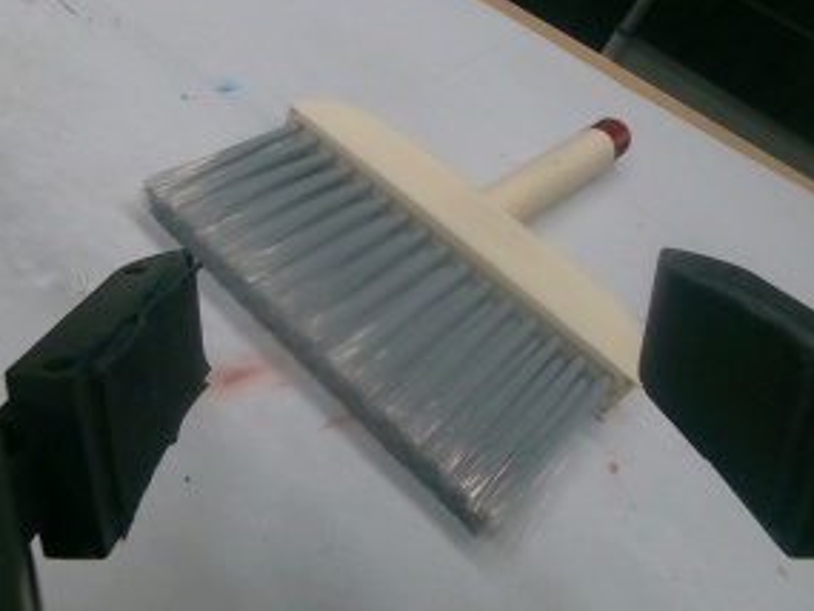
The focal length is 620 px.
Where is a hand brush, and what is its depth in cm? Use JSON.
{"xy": [412, 269], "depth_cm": 20.5}
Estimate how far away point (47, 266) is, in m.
0.179
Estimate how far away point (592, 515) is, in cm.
17.9
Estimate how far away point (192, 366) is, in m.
0.095
